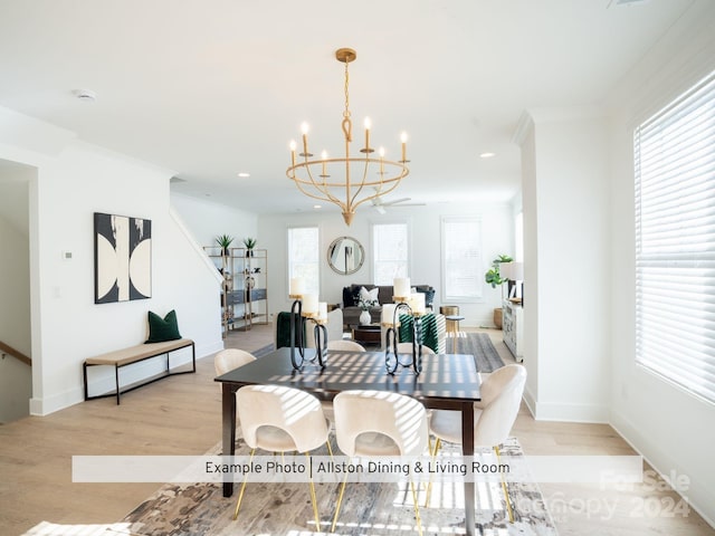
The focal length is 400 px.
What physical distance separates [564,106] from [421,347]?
2.38 metres

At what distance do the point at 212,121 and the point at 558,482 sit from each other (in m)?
3.85

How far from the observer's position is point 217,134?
3.94 m

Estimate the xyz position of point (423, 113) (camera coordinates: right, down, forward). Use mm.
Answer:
(573, -1335, 3463)

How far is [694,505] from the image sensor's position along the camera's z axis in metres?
2.24

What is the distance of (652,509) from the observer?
225cm

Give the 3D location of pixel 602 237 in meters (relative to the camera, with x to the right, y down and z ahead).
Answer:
(2.08, -0.26, 3.40)

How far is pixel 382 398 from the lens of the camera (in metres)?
1.88

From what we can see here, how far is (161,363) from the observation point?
526cm

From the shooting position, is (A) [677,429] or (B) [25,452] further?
(B) [25,452]

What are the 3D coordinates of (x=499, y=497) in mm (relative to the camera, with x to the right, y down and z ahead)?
(853, 1375, 2404)

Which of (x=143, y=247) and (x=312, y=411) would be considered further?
(x=143, y=247)

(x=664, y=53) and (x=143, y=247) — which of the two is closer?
(x=664, y=53)

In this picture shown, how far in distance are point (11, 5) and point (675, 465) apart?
14.6 ft

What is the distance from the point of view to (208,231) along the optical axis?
26.2 feet

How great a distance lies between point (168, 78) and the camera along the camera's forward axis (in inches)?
109

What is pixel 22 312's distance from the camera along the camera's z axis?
4605 mm

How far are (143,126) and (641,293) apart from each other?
4.39 m

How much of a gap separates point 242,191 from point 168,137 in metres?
2.87

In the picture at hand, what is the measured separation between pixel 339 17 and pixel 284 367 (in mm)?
2073

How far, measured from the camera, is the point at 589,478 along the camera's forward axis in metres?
2.59

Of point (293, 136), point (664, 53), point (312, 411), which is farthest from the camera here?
point (293, 136)

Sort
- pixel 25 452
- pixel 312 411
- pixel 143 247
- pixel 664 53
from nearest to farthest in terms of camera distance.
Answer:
1. pixel 312 411
2. pixel 664 53
3. pixel 25 452
4. pixel 143 247
